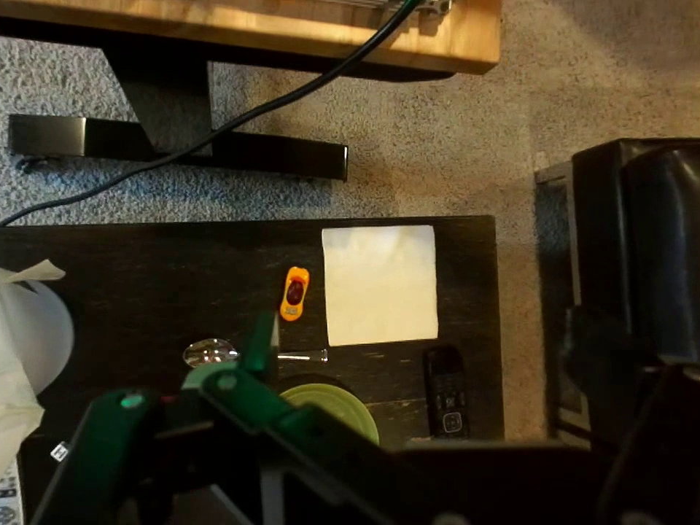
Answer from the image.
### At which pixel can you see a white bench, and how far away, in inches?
no white bench in view

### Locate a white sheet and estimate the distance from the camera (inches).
(381, 284), 30.3 inches

